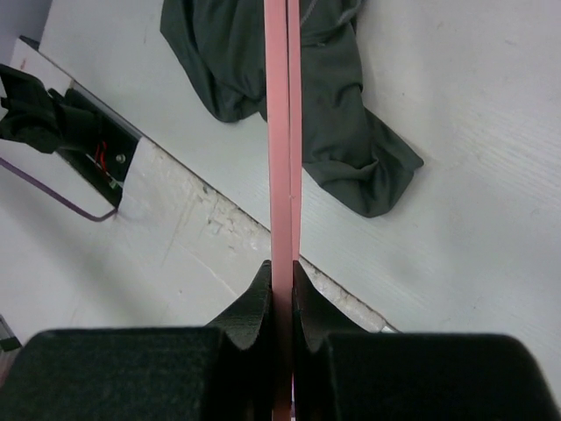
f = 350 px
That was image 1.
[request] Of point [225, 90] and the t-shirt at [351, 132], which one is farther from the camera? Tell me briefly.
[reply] Point [225, 90], I'd say.
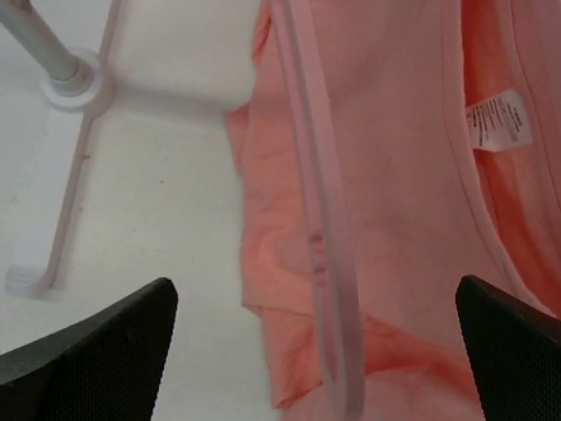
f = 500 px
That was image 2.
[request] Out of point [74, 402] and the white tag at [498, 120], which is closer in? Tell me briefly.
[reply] The nearer one is point [74, 402].
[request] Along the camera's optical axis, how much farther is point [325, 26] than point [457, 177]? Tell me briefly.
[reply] Estimated 17.0 cm.
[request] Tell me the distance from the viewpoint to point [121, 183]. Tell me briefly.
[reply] About 45.6 cm from the camera.
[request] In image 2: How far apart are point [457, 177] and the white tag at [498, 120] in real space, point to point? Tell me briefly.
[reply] That's roughly 3.2 cm.
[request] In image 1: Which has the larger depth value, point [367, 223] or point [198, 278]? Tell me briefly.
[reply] Point [198, 278] is more distant.
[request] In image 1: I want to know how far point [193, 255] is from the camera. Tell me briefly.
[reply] I'd estimate 46.0 cm.
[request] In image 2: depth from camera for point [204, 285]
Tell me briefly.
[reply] 43.9 cm from the camera.
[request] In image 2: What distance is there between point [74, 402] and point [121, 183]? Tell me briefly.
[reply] 38.4 cm
